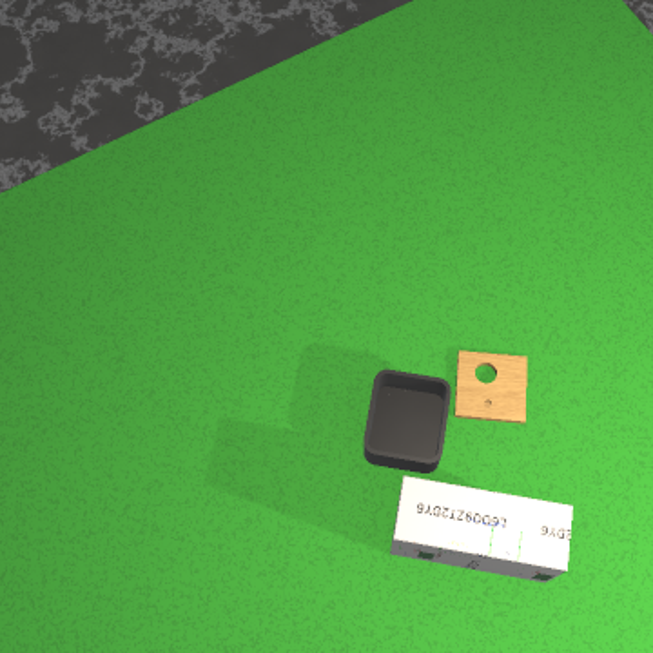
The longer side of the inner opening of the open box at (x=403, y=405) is 76 millimeters.
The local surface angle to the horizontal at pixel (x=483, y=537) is 0°.
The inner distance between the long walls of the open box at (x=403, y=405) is 66 millimeters.
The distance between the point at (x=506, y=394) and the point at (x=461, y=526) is 179 millimeters.
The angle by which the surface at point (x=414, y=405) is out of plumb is 90°.
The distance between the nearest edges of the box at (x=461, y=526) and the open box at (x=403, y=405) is 26 millimeters.
